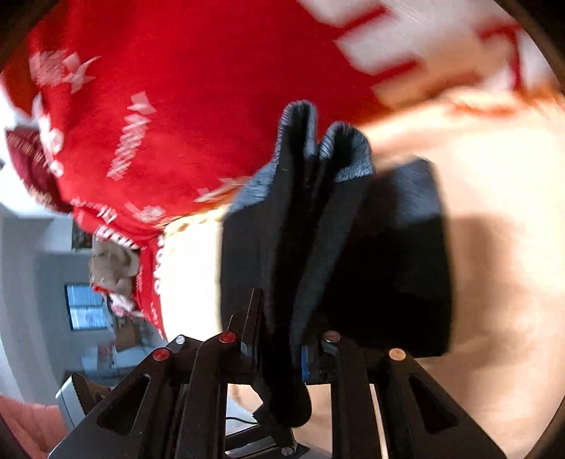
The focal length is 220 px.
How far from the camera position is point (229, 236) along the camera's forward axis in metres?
0.289

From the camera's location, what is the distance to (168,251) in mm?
705

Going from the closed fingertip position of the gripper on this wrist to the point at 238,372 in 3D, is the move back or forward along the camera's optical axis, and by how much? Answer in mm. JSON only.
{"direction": "back", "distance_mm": 63}

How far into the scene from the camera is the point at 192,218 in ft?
1.867

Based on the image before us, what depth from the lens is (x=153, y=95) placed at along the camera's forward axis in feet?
0.617

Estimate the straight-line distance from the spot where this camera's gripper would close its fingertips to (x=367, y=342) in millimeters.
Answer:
102

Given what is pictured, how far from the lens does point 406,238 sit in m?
0.158

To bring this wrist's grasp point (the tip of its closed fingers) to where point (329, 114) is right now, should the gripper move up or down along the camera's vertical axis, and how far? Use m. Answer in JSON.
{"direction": "up", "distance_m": 0.164}

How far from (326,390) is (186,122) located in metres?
0.381

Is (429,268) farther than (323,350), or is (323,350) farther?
(429,268)

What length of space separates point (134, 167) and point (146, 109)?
17.8 centimetres

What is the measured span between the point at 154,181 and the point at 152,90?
0.236m

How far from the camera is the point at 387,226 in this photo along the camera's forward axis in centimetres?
17.1

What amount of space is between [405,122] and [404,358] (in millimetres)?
217

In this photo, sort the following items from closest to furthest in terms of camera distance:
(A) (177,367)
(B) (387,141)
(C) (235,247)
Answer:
(A) (177,367) → (B) (387,141) → (C) (235,247)

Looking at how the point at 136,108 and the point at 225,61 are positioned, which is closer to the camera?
the point at 225,61

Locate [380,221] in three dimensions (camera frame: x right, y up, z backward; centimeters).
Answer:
(9.0, 1.5, -17.6)

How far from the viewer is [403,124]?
0.175 m

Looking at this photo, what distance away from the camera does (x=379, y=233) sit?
0.176 m

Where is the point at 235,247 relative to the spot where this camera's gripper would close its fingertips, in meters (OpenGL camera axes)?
(-0.055, 0.025, -0.150)

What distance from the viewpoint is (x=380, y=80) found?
0.139m

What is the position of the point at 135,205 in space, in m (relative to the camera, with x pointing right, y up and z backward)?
(-0.409, 0.098, -0.529)

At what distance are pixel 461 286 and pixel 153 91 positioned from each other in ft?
1.252

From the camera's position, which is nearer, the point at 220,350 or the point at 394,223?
the point at 220,350

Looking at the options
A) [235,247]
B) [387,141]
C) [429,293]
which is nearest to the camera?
[429,293]

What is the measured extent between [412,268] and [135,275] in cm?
162.4

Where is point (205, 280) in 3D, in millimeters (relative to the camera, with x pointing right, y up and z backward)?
(-170, -98, -487)
